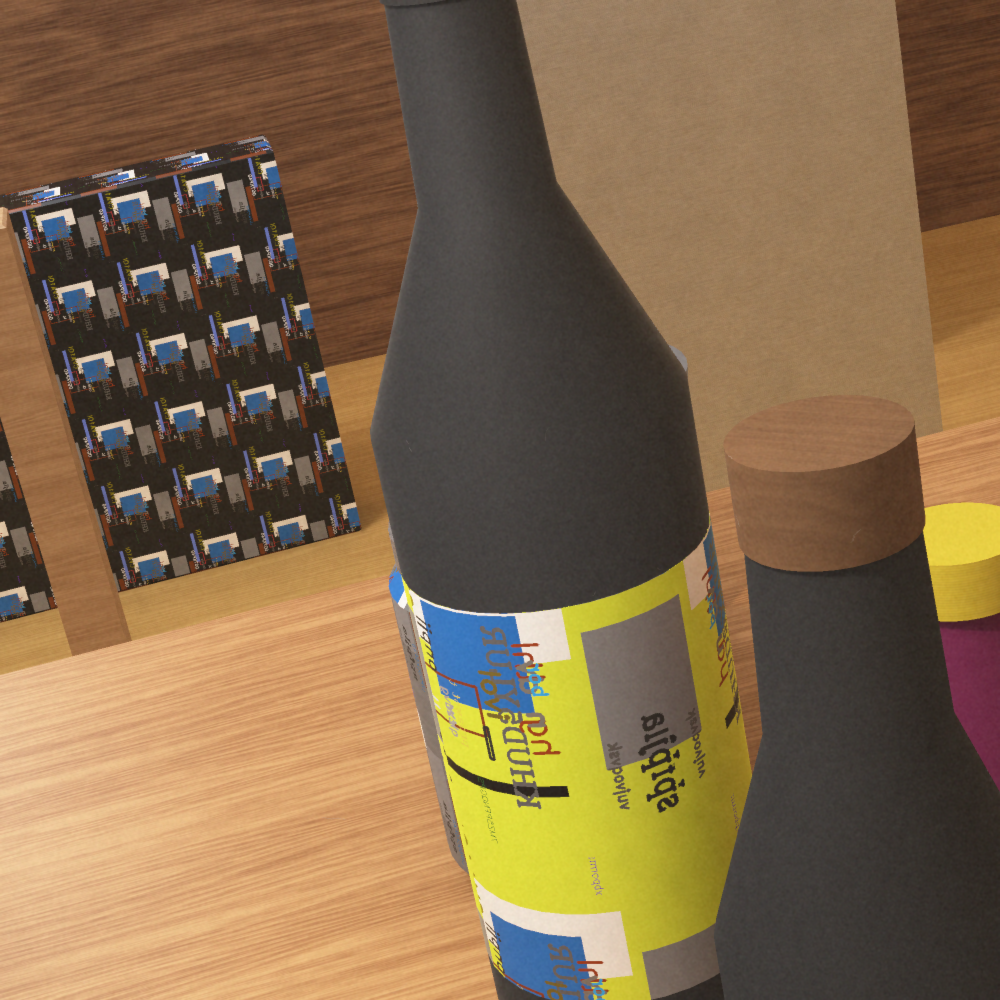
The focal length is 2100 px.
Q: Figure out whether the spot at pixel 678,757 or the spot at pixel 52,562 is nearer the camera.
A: spot at pixel 678,757
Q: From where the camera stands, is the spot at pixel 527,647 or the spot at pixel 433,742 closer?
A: spot at pixel 527,647
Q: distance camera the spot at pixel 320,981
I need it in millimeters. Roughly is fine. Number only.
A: 619
